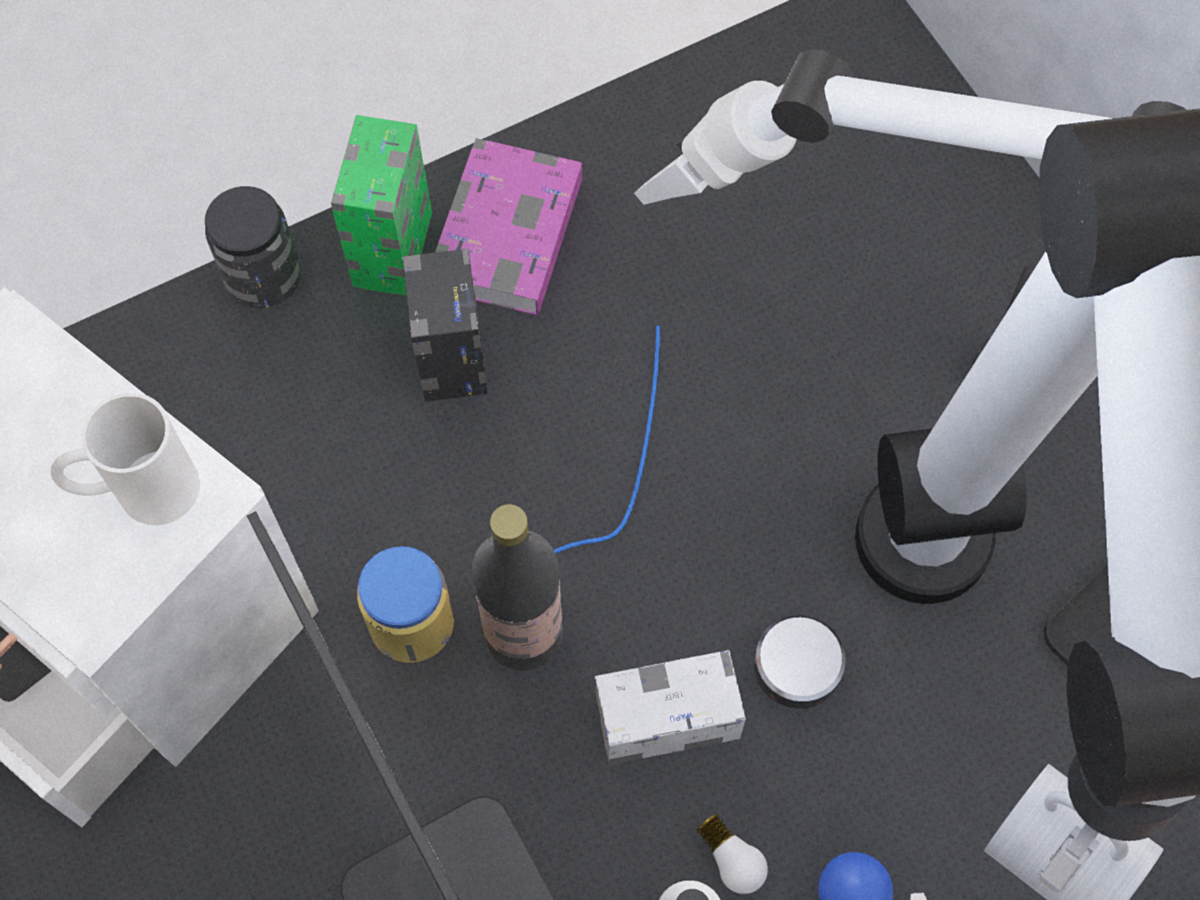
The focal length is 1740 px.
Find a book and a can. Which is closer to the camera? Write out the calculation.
Book: pixel (511, 221), depth ≈ 184.7 cm
Can: pixel (799, 661), depth ≈ 165.4 cm
Compare the depths: 165.4 < 184.7
Closer: can
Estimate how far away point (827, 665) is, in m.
1.652
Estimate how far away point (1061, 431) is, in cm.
178.7
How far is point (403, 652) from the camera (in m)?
1.654
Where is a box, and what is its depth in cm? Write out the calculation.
Location: (444, 324)
Endpoints: (410, 329), (477, 321)
Size in pixels = sqrt((477 - 410)^2 + (329 - 321)^2) = 67 px
Actual size ≈ 6.5 cm
Distance = focal length * actual size / size in pixels = 1740 * 6.5 / 67 = 168.8 cm
